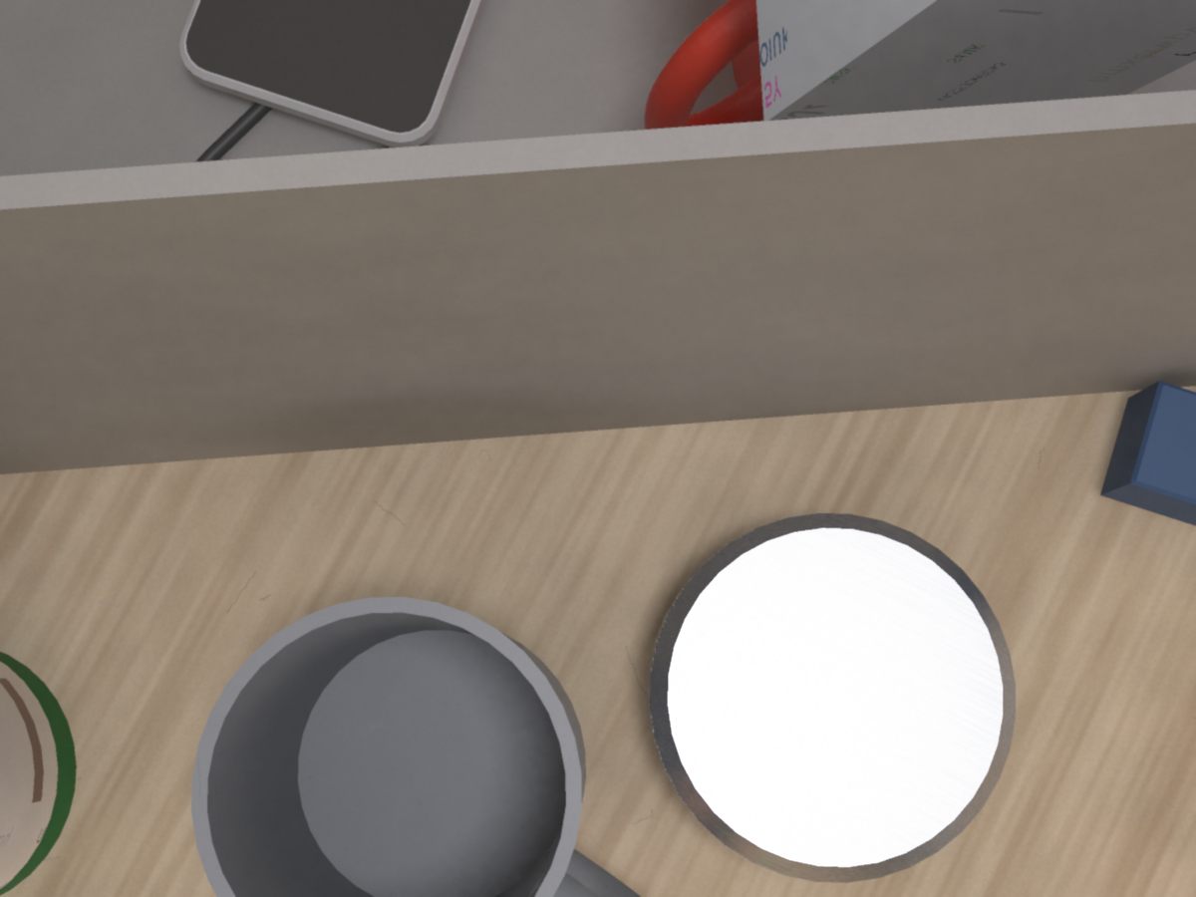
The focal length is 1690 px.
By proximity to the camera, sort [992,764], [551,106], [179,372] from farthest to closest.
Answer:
[551,106] → [992,764] → [179,372]

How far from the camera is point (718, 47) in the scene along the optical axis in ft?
1.137

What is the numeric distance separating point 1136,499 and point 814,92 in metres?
0.177

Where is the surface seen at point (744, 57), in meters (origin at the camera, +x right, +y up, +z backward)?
(0.036, 0.098, -0.421)

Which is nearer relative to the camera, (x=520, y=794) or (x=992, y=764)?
(x=992, y=764)

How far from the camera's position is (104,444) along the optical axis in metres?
0.396

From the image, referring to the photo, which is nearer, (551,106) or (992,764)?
(992,764)

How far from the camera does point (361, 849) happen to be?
41.3 cm

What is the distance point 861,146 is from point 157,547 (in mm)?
266

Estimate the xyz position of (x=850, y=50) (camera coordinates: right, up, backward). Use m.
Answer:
(0.041, 0.065, -0.275)

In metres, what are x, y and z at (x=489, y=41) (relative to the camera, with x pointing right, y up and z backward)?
(-0.028, 0.107, -0.443)

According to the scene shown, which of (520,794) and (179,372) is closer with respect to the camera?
(179,372)

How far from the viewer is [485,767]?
41.6 centimetres

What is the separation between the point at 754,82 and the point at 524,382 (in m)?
0.106

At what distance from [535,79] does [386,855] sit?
0.202 metres

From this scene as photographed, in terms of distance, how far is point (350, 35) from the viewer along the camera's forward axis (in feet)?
1.413

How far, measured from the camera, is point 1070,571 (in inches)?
16.79

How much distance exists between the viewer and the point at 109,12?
44.5 cm

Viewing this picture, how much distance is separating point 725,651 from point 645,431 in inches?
2.71

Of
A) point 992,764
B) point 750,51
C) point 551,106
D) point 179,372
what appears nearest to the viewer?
point 179,372

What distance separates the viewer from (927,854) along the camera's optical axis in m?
0.386

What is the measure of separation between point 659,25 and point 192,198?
252mm

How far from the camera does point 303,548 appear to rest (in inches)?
16.83
